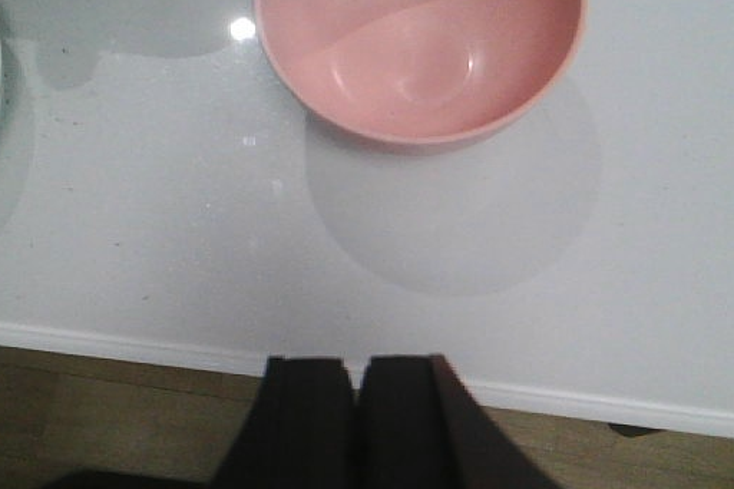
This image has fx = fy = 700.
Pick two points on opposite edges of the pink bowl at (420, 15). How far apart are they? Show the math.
Real size ~ 13.0 cm
Edges: (258, 20), (582, 20)
Size in the image = 582 - 258 = 324 px
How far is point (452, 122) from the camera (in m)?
0.320
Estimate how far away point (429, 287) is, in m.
0.316
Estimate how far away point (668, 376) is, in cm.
29.8
